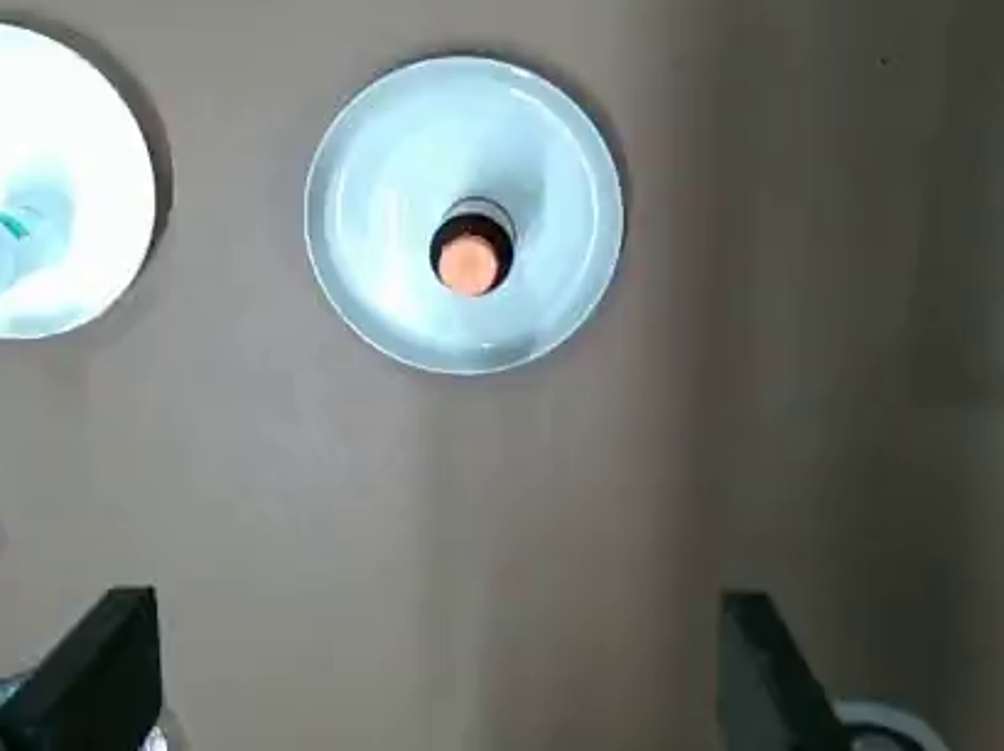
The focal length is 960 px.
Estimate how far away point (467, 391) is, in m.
0.592
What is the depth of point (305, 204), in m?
0.552
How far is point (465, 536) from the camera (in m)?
0.615
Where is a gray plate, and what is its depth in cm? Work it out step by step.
Position in the image: (551, 163)
Edges: (305, 214), (624, 214)
Apparent size = 624 - 305 = 319 px
Real size ~ 18.5 cm
Distance from the camera = focal length * real size / apparent size = 960 * 18.5 / 319 = 55.7 cm
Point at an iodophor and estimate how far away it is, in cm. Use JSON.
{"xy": [472, 254], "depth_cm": 47.0}
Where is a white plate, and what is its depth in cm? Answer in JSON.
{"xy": [74, 128], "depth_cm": 54.9}
